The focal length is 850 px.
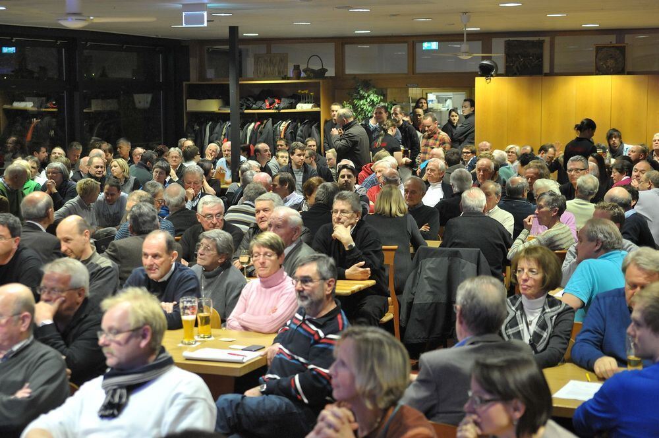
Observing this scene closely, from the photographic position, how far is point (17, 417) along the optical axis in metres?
3.32

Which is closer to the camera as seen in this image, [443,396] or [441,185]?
[443,396]

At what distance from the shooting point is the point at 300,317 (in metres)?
4.18

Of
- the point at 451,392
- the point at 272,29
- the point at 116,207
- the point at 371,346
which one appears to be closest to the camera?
the point at 371,346

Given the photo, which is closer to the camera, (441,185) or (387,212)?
(387,212)

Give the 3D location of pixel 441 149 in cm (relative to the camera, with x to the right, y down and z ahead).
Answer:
(149, -92, 1123)

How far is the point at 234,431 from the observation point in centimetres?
410

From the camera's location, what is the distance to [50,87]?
13.7m

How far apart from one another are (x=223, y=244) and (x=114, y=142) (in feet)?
33.8

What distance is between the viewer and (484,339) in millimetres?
3369

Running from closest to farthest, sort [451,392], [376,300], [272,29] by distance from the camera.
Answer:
[451,392], [376,300], [272,29]

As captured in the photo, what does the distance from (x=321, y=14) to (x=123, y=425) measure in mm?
8695

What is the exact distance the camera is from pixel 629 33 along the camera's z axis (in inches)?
573

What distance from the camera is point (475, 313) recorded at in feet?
11.1

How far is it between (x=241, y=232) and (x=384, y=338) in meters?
4.32

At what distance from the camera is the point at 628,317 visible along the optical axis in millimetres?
4035

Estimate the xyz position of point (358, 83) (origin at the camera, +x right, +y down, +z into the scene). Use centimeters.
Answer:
(52, -247, 1552)

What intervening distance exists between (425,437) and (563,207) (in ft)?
14.2

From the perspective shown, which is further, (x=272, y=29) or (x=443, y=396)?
(x=272, y=29)

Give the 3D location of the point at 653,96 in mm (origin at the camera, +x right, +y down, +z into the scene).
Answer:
(5459, -2066, 14297)

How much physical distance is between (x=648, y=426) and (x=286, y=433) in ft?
5.49

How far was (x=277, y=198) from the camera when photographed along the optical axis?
7145 mm

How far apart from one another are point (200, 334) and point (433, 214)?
3.66 m
